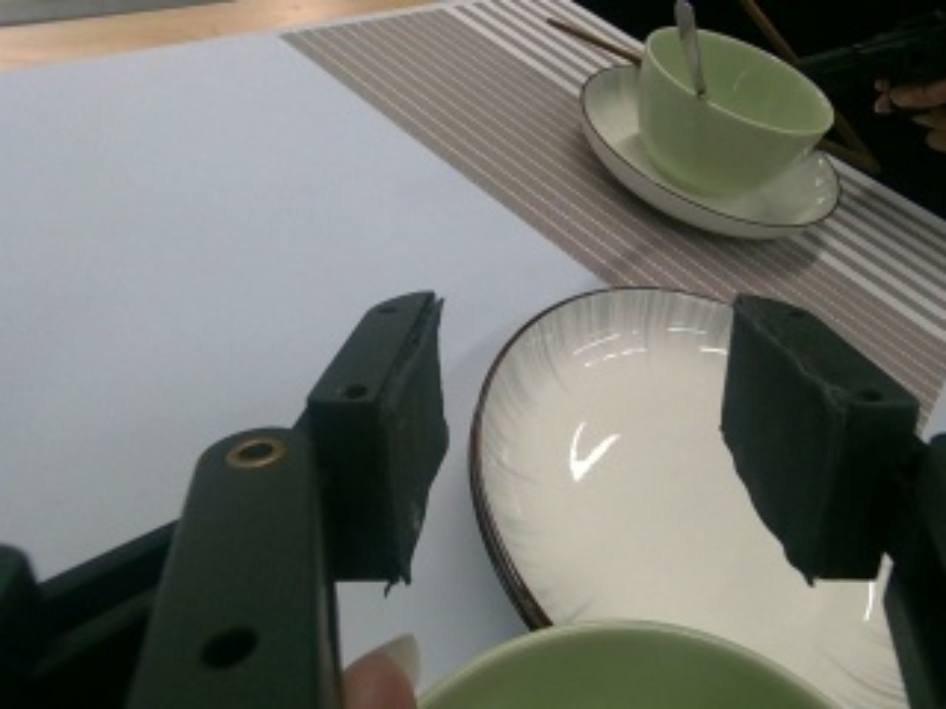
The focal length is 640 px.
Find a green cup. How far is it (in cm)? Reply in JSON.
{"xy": [725, 140], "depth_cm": 35.8}
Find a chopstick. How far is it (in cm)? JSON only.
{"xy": [601, 45], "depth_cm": 51.9}
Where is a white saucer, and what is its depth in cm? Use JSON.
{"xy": [781, 214], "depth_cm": 40.6}
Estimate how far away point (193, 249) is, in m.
0.276
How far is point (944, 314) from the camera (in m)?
0.408
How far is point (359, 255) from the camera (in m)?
0.302
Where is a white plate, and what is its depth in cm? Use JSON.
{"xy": [619, 524], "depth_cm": 23.0}
